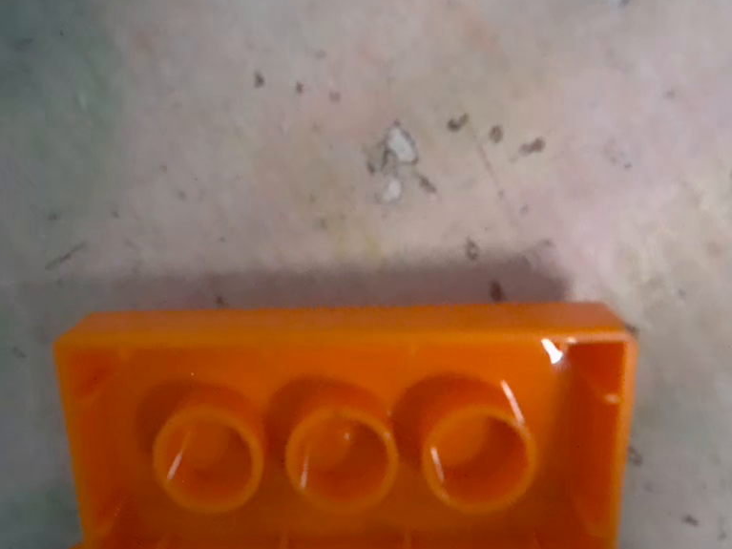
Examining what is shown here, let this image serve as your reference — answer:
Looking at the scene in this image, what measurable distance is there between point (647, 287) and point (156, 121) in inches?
2.50

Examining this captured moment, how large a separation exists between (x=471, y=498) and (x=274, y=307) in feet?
0.106

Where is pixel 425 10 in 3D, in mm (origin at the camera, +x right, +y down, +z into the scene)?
(6, -28, 74)

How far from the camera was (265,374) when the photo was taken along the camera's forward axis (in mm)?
74

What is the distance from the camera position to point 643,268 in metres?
0.082

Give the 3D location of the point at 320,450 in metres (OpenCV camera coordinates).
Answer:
(-0.006, 0.019, 0.075)

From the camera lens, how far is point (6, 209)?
0.079m

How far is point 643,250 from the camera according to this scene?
0.081 metres

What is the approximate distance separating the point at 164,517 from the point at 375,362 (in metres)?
0.033

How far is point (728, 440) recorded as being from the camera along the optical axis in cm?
8.8

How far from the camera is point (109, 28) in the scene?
0.242 feet

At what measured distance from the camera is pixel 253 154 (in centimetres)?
7.8

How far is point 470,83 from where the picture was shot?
0.249 feet

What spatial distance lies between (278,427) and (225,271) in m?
0.020

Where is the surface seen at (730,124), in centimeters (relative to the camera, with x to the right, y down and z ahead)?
(4.2, -1.6, 7.8)

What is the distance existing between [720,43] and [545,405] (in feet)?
0.141

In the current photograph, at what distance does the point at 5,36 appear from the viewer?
7.4 cm
